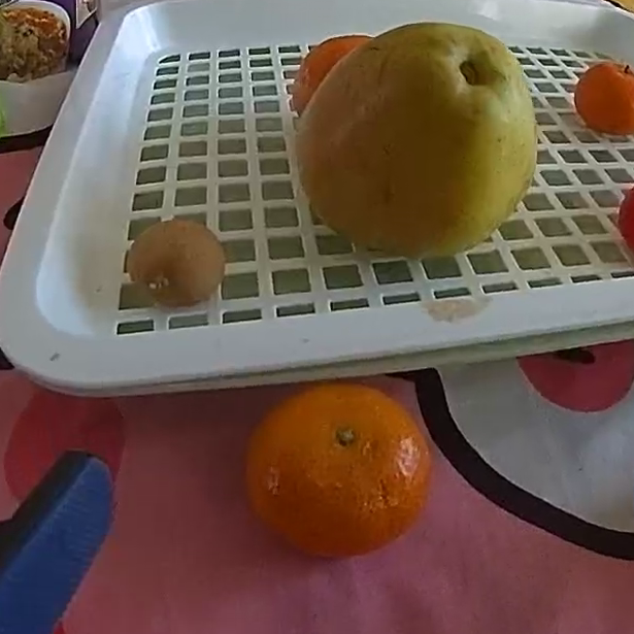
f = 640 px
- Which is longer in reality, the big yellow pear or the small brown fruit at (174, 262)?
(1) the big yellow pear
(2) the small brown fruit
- 1
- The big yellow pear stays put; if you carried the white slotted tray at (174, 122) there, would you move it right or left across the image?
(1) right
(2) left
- 1
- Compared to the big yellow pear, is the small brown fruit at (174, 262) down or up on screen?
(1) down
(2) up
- 1
